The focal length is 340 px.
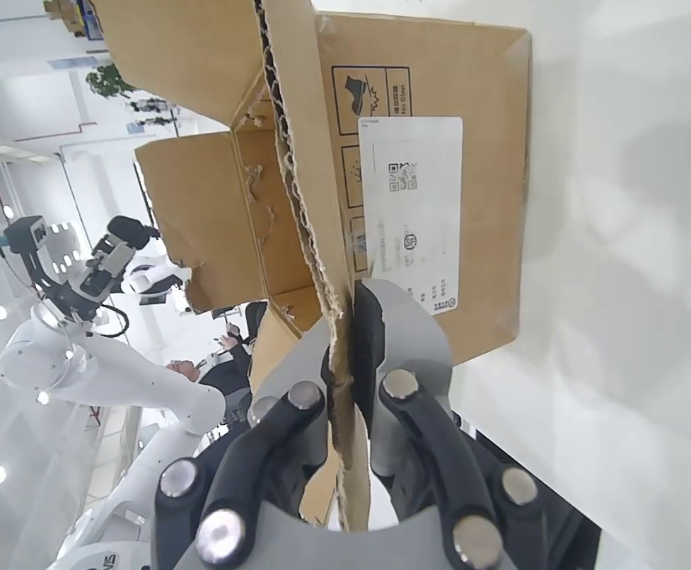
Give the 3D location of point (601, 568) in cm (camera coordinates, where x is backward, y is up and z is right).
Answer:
(-52.5, -51.3, 46.3)

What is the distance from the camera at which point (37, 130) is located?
19.501 feet

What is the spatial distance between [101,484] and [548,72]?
28.107 ft

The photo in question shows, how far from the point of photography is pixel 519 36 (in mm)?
206

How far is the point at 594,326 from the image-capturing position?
8.68 inches

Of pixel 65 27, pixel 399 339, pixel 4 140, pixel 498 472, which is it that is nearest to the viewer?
pixel 498 472

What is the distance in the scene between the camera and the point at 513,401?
309 millimetres

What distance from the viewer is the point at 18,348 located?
0.45m

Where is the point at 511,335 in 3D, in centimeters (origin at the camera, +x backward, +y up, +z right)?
(-28.1, -4.3, 14.1)

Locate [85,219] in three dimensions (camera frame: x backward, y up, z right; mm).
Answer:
(-6673, 1268, -5039)

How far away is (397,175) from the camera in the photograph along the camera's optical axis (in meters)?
0.19

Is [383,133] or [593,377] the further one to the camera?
[593,377]

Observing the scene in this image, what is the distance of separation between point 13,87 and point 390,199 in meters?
8.32

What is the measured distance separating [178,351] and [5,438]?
3.00m

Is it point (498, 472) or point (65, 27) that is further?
point (65, 27)

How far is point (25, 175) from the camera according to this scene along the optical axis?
6.36 m

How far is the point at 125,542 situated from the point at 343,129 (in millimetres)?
583

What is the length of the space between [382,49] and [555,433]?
307 millimetres

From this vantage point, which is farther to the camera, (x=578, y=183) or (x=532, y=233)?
(x=532, y=233)

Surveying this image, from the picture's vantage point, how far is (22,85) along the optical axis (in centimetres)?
554.1

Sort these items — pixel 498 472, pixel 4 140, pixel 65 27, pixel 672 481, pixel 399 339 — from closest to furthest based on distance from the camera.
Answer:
pixel 498 472 → pixel 399 339 → pixel 672 481 → pixel 65 27 → pixel 4 140

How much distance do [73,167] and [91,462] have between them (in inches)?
221.73

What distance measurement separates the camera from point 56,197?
661.8cm
